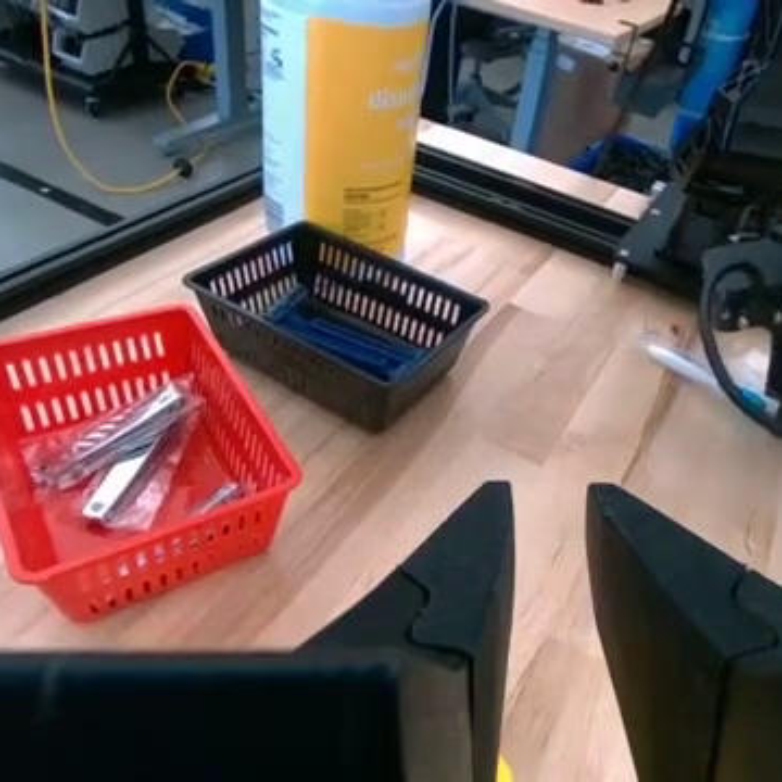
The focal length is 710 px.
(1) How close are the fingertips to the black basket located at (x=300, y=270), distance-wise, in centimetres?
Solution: approx. 42.5 cm
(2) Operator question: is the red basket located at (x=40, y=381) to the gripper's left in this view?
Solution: yes
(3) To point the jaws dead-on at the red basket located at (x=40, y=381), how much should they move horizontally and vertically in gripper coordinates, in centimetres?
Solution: 24.1 cm to the left; 5.9 cm down
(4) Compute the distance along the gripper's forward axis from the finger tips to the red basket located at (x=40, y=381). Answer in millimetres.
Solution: approx. 243 mm
